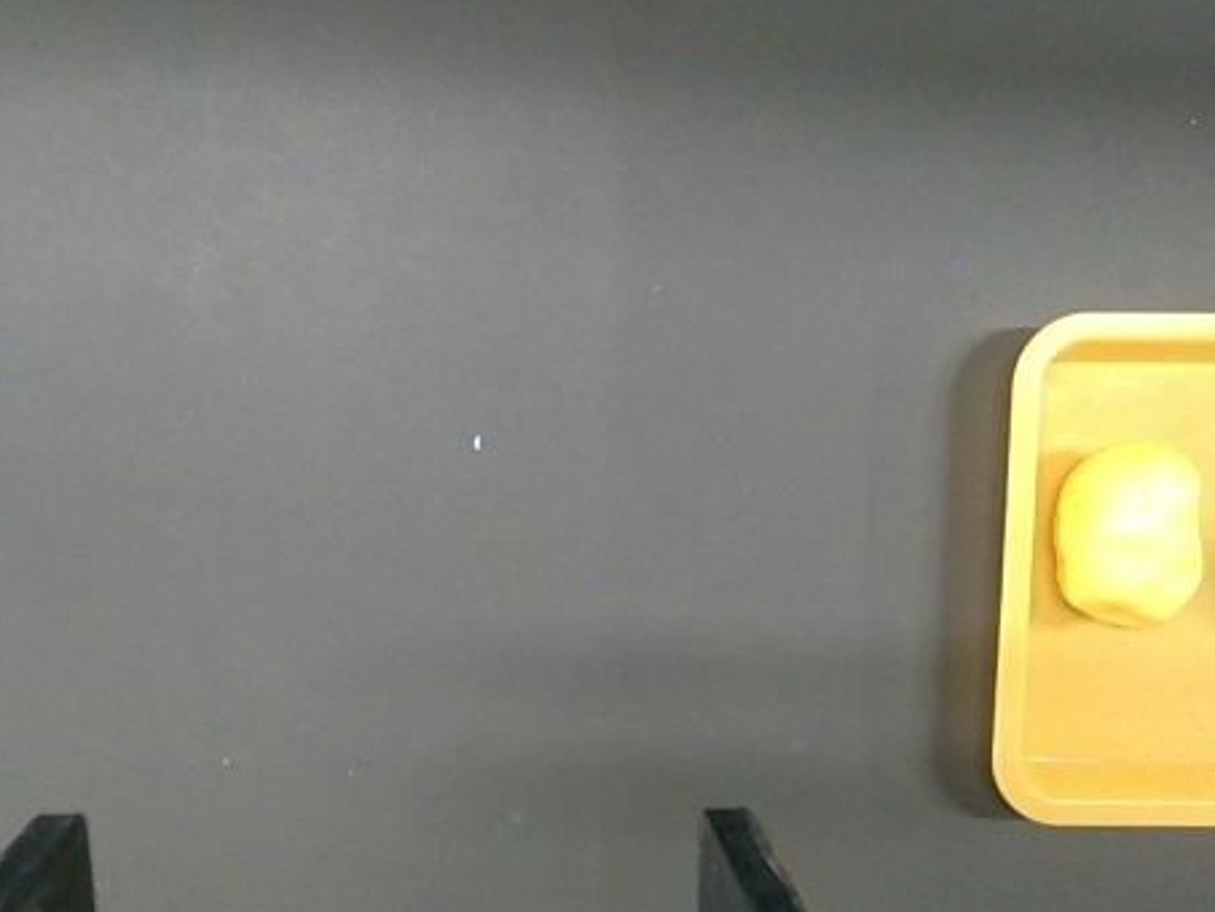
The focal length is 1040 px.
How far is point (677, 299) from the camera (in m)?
0.543
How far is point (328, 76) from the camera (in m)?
0.534
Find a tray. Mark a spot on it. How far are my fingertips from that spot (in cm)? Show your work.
Where the fingertips would meet: pixel (399, 879), depth ≈ 16.4 cm
Tray: pixel (1173, 722), depth ≈ 56.0 cm
Forward = object depth - fingertip depth = 56.0 - 16.4 = 39.6 cm
Right of the fingertips ≈ 39.6 cm
Down from the fingertips ≈ 6.7 cm
Total distance = √(forward² + right² + down²) = √(39.6² + 39.6² + 6.7²) = 56.4 cm
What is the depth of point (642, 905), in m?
0.574
